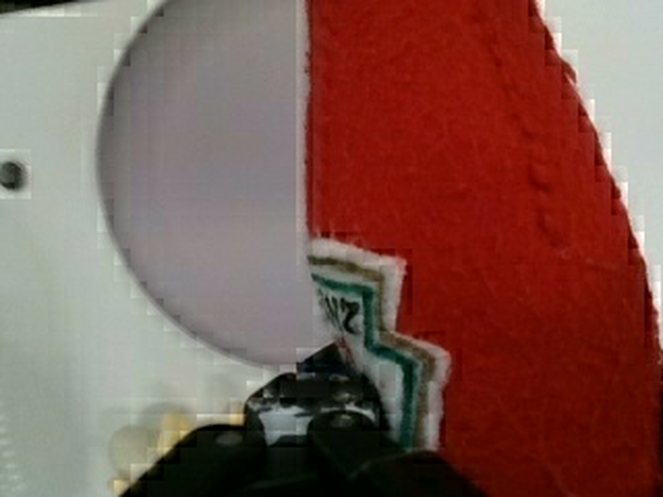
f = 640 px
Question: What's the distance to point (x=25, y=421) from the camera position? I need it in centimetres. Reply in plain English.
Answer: The distance between the lens and point (x=25, y=421) is 42.5 centimetres.

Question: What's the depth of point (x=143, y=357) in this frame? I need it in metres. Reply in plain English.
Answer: The distance between the lens and point (x=143, y=357) is 0.414 metres.

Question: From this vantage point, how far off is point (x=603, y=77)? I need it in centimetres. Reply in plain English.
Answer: The camera is separated from point (x=603, y=77) by 39.9 centimetres.

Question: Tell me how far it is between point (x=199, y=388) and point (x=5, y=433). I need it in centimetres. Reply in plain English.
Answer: Taking depth into account, point (x=199, y=388) and point (x=5, y=433) are 13.5 centimetres apart.

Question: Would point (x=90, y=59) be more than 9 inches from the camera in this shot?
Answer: Yep.

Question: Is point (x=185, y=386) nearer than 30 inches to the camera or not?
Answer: Yep.

